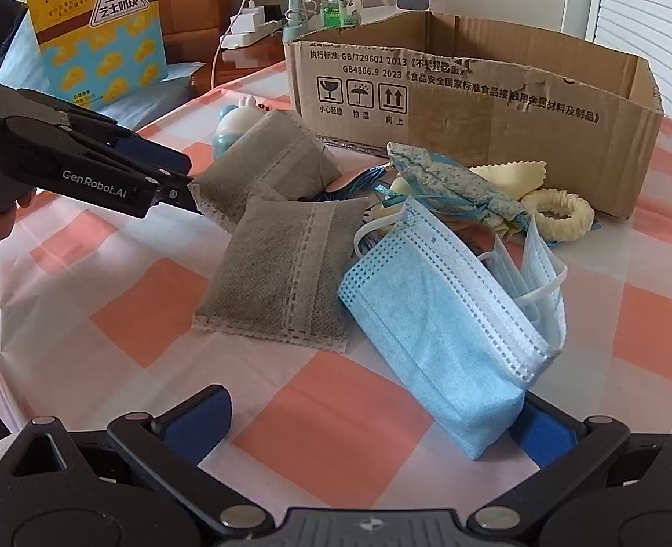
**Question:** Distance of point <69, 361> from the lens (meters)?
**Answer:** around 0.176 meters

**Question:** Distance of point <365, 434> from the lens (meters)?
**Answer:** around 0.144 meters

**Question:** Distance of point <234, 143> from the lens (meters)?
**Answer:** around 0.244 meters

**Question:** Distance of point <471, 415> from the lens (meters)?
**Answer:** around 0.124 meters

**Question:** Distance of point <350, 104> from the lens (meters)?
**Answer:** around 0.282 meters

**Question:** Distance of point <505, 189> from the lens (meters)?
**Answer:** around 0.230 meters

